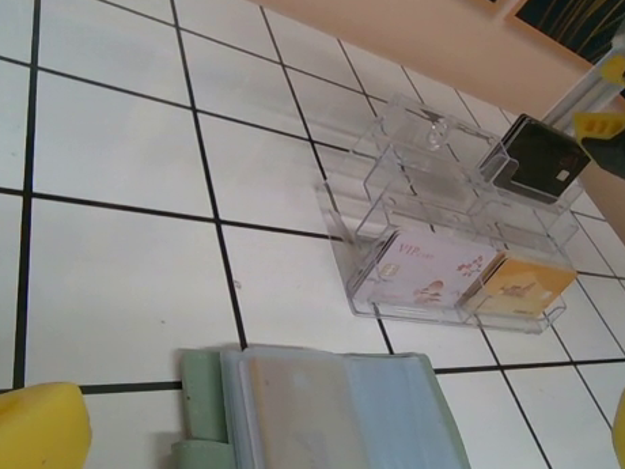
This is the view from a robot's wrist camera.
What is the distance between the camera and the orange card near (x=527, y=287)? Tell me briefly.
Its depth is about 395 mm.
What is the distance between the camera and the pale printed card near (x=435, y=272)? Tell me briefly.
Its depth is about 343 mm.
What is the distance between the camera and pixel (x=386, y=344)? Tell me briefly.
Its depth is about 332 mm.
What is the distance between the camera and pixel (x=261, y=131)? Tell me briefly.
Its depth is about 403 mm.
